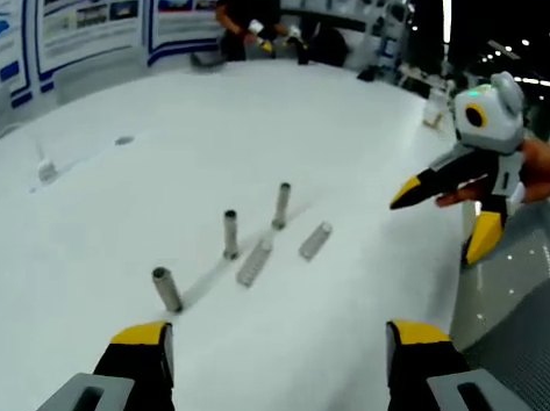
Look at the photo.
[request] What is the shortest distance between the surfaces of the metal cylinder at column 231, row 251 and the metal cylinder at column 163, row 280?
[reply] 66 millimeters
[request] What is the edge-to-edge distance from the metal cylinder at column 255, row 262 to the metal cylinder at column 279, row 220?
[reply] 20 millimeters
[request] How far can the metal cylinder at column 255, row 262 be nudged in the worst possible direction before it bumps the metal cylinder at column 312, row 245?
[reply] 29 millimeters
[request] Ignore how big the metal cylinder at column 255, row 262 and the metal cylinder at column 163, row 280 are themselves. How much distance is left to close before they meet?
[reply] 57 millimeters
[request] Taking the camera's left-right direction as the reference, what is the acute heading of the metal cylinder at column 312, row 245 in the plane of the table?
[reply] 53 deg
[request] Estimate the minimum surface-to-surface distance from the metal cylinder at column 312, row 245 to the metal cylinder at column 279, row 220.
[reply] 33 millimeters
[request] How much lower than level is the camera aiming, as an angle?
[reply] 41 deg
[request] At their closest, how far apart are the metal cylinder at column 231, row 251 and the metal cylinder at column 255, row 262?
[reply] 10 millimeters
